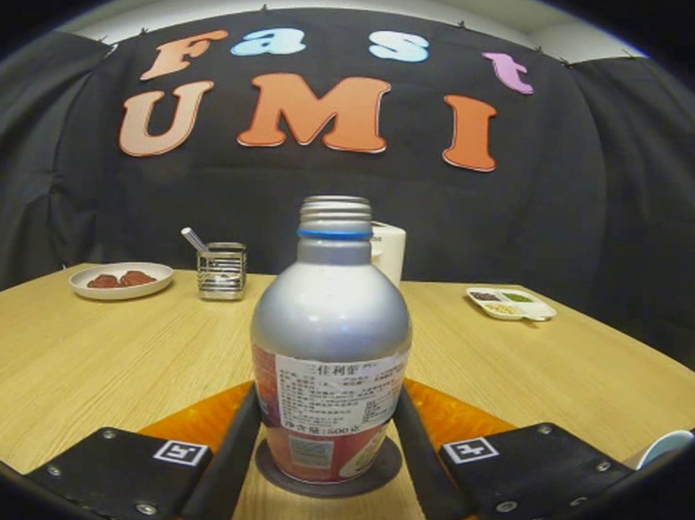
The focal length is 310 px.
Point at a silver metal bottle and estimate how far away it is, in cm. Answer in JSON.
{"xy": [330, 341], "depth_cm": 9.8}
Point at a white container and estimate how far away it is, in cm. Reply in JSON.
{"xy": [389, 251], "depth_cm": 48.2}
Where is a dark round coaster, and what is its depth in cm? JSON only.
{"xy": [273, 477], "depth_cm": 14.8}
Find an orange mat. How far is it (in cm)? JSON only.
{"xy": [196, 424], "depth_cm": 9.9}
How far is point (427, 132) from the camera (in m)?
0.686
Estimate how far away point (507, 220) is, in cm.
72.8
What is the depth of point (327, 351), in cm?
9.8
